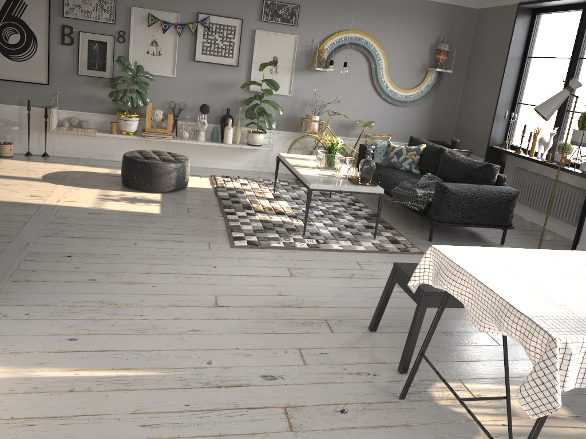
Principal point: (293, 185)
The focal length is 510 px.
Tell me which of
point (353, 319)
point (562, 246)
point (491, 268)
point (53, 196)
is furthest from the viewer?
point (562, 246)

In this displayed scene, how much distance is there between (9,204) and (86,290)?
187 centimetres

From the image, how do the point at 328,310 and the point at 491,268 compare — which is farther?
the point at 328,310

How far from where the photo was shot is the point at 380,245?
4610mm

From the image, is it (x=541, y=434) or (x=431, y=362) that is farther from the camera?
(x=431, y=362)

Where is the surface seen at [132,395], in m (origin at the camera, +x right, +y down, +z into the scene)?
(-0.71, 0.93, 2.24)

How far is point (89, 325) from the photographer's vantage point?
8.99 ft

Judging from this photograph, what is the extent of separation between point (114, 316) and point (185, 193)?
276cm

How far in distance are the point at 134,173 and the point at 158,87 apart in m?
1.69

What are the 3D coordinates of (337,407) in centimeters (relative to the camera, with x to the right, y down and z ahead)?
(20, 103, 234)

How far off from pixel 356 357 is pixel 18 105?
5457 mm

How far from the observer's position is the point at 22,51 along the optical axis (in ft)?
20.0

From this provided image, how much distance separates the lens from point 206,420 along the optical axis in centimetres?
215

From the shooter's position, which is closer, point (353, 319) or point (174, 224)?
point (353, 319)

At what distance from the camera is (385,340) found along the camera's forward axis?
2.99 metres

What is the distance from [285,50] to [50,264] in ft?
14.4

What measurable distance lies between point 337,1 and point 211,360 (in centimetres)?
550

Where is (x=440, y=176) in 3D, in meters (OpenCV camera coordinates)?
(1.68, -0.09, 5.78)

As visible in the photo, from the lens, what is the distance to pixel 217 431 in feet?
6.87

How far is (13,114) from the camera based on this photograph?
20.5ft

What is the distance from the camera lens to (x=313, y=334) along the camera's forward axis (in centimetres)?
296

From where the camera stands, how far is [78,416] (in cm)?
207

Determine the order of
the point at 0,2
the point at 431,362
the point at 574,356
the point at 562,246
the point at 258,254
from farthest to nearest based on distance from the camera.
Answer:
the point at 0,2 → the point at 562,246 → the point at 258,254 → the point at 431,362 → the point at 574,356
